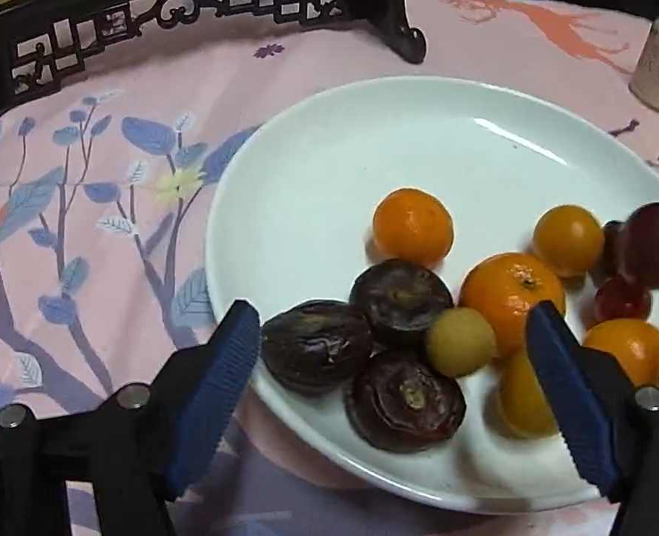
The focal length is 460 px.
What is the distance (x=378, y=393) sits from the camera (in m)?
0.15

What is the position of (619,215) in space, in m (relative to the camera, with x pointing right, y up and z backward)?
(0.175, 0.026, -0.236)

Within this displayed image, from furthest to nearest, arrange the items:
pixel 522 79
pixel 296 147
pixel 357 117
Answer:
pixel 522 79 → pixel 357 117 → pixel 296 147

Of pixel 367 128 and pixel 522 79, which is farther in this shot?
pixel 522 79

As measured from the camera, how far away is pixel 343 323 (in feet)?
0.52

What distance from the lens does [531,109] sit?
0.27m

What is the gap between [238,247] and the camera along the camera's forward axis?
0.649 feet

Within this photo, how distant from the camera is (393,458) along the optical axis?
14.7 centimetres

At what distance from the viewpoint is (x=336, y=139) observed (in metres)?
0.26

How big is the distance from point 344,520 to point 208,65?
1.104ft

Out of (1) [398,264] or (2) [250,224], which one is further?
(2) [250,224]

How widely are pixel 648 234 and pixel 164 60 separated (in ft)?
1.22

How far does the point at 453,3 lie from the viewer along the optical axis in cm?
44.6

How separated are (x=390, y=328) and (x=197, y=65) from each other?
0.29 m

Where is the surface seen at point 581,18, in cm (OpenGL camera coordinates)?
(32.1, 31.4, -45.9)

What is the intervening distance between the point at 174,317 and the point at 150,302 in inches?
0.63

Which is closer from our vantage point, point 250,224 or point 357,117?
point 250,224

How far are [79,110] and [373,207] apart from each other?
0.767 ft

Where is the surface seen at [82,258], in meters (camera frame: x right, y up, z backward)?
(-0.134, 0.000, -0.224)

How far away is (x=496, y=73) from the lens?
351mm

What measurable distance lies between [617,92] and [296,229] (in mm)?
342

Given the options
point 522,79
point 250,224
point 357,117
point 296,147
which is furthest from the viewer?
point 522,79

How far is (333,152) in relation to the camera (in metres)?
0.26
